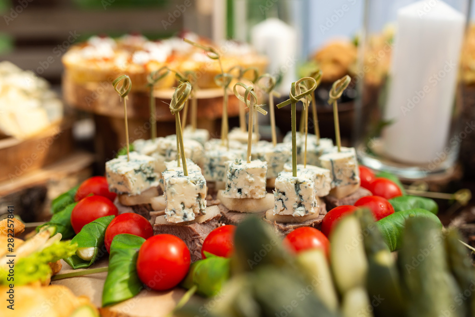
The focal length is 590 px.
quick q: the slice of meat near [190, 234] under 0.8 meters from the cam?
yes
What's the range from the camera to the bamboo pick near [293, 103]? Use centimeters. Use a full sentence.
The estimated depth of the bamboo pick near [293, 103] from the camera is 31.4 centimeters.
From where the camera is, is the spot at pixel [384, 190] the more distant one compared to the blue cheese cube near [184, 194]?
yes
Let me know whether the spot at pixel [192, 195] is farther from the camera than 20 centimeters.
yes
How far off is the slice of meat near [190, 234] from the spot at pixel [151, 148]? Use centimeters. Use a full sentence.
The real-world distance between the spot at pixel [151, 148] and the slice of meat near [190, 234] is approximately 8.6 centimeters.
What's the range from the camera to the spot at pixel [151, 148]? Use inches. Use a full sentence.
The spot at pixel [151, 148] has a depth from the camera of 15.7 inches.
